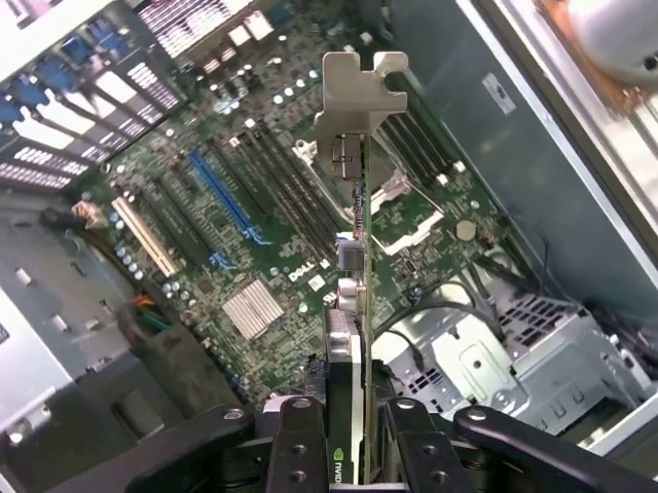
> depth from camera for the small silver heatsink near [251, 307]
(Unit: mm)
382mm
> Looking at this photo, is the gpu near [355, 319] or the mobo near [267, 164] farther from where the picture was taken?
the mobo
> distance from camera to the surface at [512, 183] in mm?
341mm
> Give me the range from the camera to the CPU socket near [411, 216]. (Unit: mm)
392mm
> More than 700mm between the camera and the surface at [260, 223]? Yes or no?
no
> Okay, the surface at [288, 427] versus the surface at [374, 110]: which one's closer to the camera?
the surface at [288, 427]
